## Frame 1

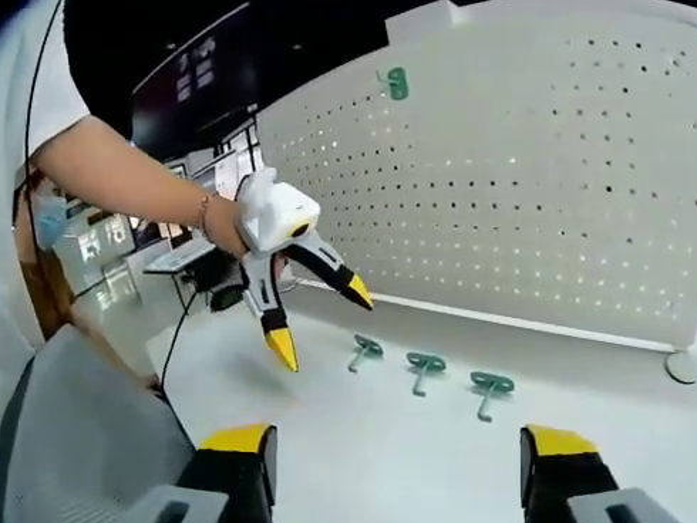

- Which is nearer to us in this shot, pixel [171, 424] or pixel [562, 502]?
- pixel [562, 502]
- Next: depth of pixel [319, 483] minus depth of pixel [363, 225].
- around -10.4 inches
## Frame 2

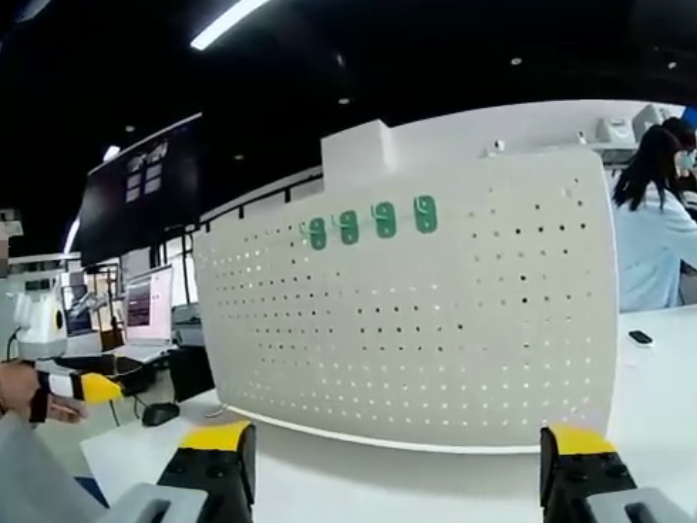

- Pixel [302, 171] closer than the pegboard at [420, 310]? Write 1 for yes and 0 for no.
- 0
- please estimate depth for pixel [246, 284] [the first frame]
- around 12.3 inches
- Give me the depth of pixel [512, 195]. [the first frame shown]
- around 11.2 inches
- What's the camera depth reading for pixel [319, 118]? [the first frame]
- around 17.3 inches
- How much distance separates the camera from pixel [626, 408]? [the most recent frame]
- around 10.6 inches
